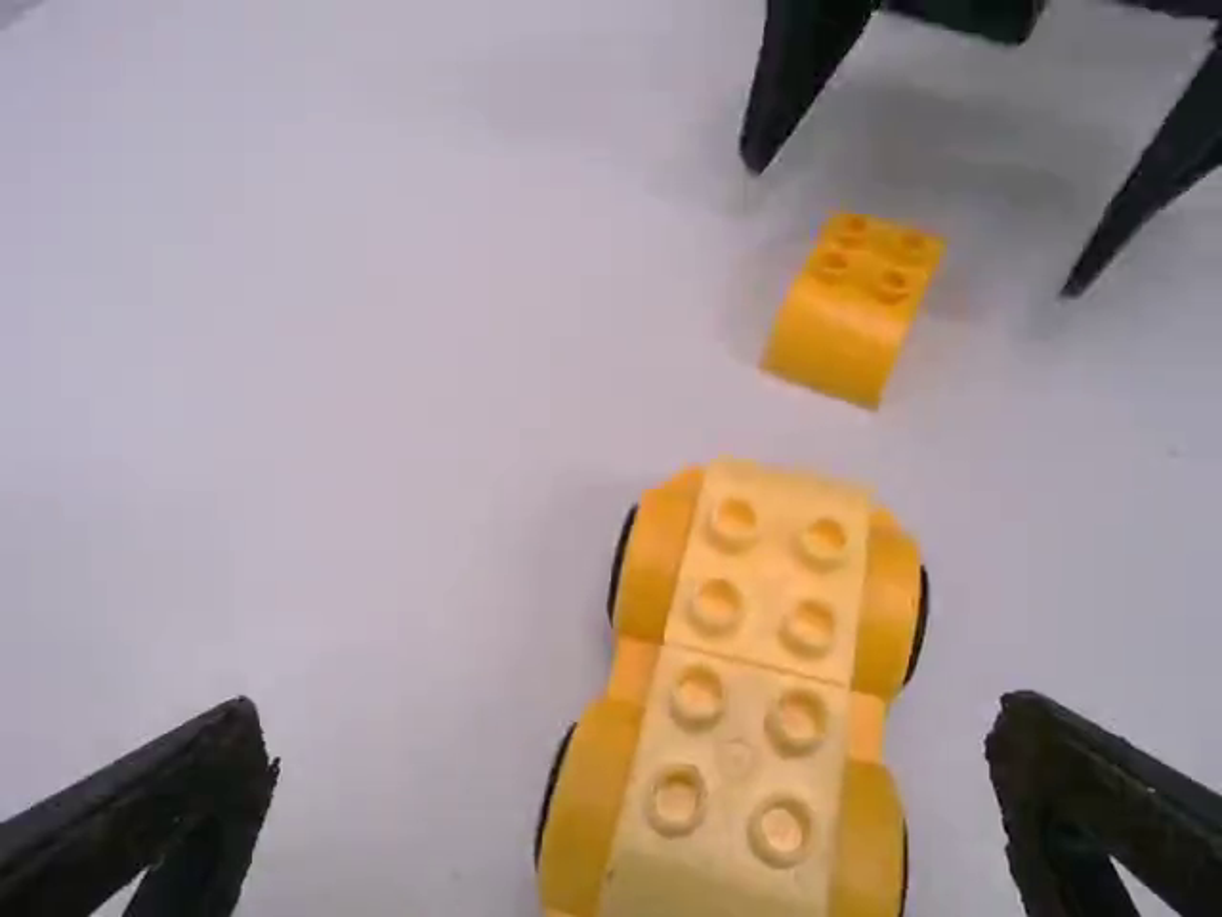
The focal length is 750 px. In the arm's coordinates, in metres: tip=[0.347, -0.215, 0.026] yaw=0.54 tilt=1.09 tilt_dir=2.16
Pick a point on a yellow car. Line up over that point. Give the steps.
Yellow car: pixel (745, 705)
Going straight down, the gripper lands at: (647, 783)
Error right in the picture ≈ 0.016 m
Error up in the picture ≈ 0.011 m
Picture right, in the arm's axes = (cos(yaw), sin(yaw)) = (cos(0.54), sin(0.54)) = (0.858, 0.514)
Picture up, in the arm's axes = (-sin(yaw), cos(yaw)) = (-0.514, 0.858)
Move = error right × picture right + error up × picture up = 0.016 × (0.858, 0.514) + 0.011 × (-0.514, 0.858) = (0.008, 0.018) m
Target = tip + move = (0.347, -0.215) + (0.008, 0.018) = (0.355, -0.197) m
Length of the move = √(0.008² + 0.018²) = 0.01970 m
Lined up before the move (within 0.02 m)? 0.01970 < 0.02, so yes
